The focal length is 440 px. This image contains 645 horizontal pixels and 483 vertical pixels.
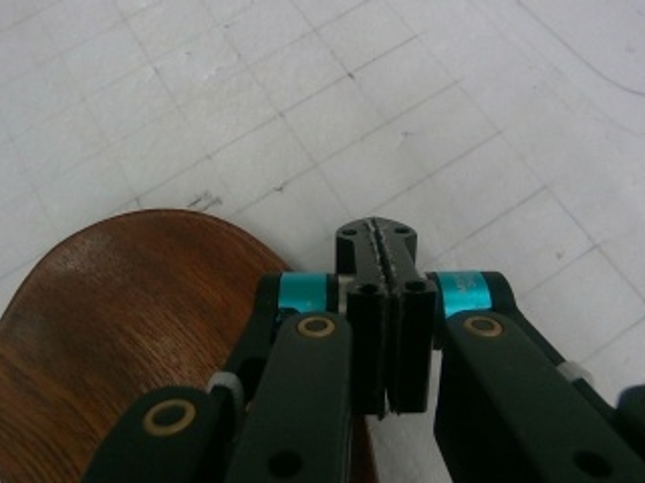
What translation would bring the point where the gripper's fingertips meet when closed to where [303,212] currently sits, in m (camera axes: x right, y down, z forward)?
(-0.015, -0.014, 0.005)

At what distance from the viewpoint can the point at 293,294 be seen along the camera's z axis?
0.071m

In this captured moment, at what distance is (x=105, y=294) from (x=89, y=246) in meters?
0.013

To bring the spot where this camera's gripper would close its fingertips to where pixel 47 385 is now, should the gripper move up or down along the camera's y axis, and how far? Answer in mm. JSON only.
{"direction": "down", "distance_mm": 27}

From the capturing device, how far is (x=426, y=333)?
0.071m

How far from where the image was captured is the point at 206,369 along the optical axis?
9.6cm

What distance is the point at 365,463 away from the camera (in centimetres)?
9.4

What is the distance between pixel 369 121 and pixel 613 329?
8.1cm

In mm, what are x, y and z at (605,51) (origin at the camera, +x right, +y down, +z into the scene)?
(81, -55, 124)

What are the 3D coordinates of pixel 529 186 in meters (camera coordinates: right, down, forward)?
(0.054, -0.015, 0.115)

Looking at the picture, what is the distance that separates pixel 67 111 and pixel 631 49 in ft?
0.545

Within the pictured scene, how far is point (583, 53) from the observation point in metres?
0.124

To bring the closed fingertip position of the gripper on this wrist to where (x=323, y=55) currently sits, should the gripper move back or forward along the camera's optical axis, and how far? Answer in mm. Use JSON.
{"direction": "forward", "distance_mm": 18}

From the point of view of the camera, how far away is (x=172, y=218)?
111 mm

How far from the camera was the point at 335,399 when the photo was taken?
1.95 inches

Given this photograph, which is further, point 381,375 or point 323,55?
point 323,55

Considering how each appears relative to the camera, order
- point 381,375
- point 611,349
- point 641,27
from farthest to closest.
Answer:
point 641,27
point 611,349
point 381,375

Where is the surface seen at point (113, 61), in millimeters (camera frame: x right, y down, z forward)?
(-65, -56, 135)

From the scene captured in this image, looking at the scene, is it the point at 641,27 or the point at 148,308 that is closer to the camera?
the point at 148,308

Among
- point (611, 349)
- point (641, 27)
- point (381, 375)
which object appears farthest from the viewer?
point (641, 27)

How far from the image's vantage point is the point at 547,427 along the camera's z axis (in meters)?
0.046

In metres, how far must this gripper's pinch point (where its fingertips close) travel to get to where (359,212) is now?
0.015

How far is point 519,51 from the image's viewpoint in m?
0.126

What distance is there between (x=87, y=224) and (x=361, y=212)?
75 millimetres

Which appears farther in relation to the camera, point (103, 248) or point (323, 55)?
point (323, 55)

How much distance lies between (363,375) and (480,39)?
0.107 metres

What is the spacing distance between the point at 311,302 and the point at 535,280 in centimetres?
6.6
